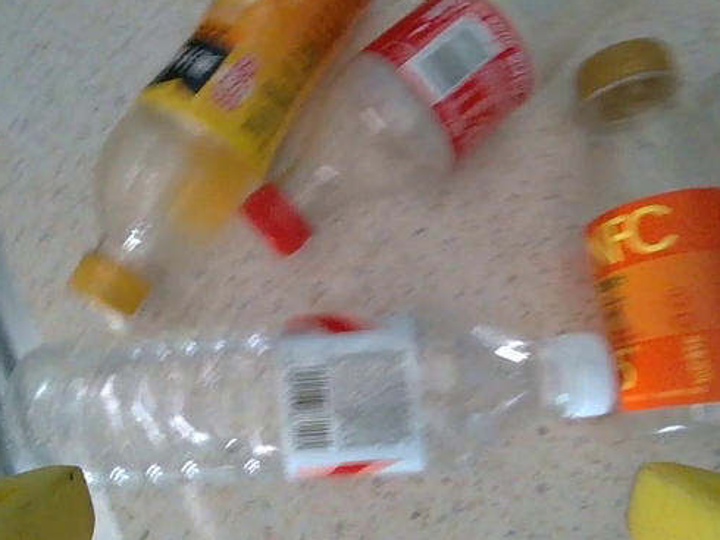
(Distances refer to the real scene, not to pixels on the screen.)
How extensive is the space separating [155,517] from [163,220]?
0.432 feet

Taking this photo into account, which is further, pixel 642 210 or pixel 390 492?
pixel 390 492

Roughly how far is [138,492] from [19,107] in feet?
0.683

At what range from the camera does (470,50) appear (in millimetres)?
222

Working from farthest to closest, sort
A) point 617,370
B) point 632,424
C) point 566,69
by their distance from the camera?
point 566,69
point 632,424
point 617,370

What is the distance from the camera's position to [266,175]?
0.826ft

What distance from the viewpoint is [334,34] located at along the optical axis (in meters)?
0.256

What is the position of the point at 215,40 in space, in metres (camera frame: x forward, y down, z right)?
(0.233, -0.094, -0.059)

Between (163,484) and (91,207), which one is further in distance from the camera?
(91,207)

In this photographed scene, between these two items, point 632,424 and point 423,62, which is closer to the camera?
point 423,62

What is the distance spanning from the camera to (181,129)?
227 mm

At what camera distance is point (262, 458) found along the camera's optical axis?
21.5 centimetres

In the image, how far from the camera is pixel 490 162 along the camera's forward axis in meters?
0.275

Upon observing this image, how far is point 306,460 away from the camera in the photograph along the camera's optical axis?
0.196m

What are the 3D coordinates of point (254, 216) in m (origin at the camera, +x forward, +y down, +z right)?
(0.233, -0.022, -0.043)

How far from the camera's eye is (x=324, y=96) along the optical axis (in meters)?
0.249

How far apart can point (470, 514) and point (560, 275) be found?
11.2 centimetres

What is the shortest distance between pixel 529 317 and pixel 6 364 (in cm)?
24.7

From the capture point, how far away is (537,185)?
0.890ft

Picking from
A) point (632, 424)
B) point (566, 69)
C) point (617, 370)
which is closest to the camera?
point (617, 370)

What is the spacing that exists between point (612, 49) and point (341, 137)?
0.118 meters

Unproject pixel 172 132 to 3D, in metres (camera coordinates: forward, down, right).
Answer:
(0.227, -0.055, -0.074)

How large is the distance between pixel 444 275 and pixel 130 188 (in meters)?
0.141
